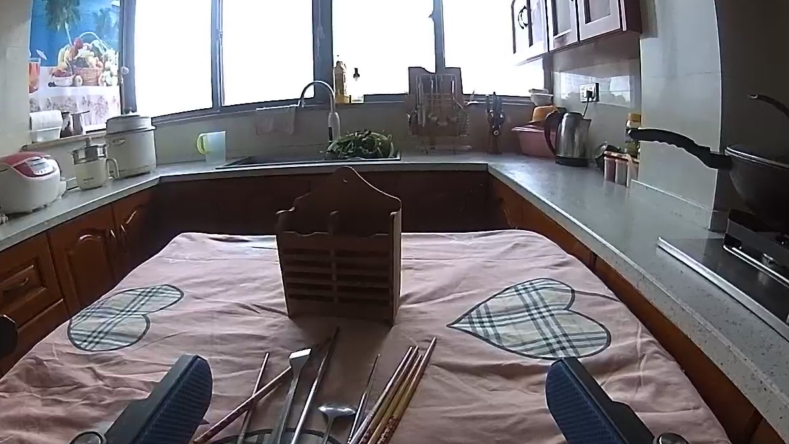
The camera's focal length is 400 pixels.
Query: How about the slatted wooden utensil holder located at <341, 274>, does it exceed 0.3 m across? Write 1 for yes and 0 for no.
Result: 0
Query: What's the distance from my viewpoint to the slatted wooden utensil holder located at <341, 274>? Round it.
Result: about 48 cm
